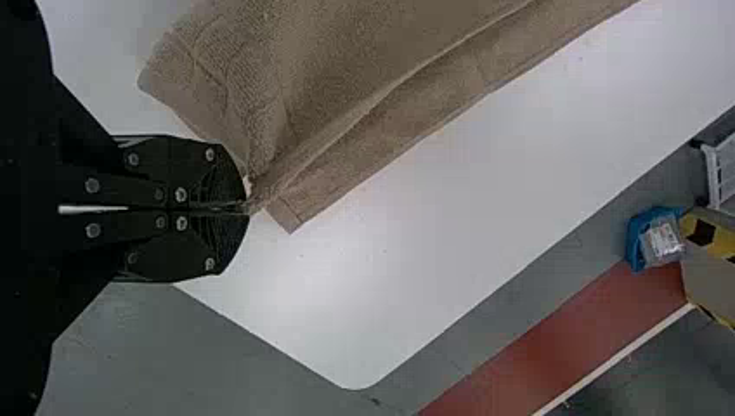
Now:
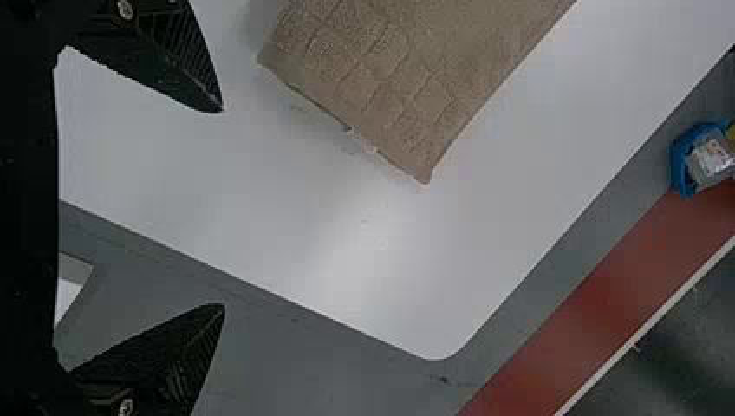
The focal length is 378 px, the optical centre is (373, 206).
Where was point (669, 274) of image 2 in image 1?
[609, 340]
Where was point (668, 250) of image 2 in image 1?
[611, 317]
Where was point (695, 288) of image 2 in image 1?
[630, 357]
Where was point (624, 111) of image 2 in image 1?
[557, 201]
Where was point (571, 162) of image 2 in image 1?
[502, 235]
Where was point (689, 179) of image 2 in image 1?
[639, 255]
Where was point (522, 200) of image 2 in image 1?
[453, 261]
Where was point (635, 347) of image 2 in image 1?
[565, 403]
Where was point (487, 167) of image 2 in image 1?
[424, 227]
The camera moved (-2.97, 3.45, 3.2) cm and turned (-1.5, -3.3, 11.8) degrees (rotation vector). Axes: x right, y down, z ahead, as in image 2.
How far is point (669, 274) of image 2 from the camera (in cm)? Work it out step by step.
Same point in image 1: (609, 340)
Lens distortion: small
Corrected for the turn = (609, 340) rotated by (1.5, 3.3, -11.8) degrees = (661, 279)
Disparity in x = 661 − 669 = -8 px, too small to triangulate
Depth by eye ≈ 219.3 cm
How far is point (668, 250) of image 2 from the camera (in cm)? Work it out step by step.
Same point in image 1: (611, 317)
Lens distortion: small
Corrected for the turn = (611, 317) rotated by (1.5, 3.3, -11.8) degrees = (659, 256)
Disparity in x = 659 − 668 = -9 px, too small to triangulate
Depth by eye ≈ 207.2 cm
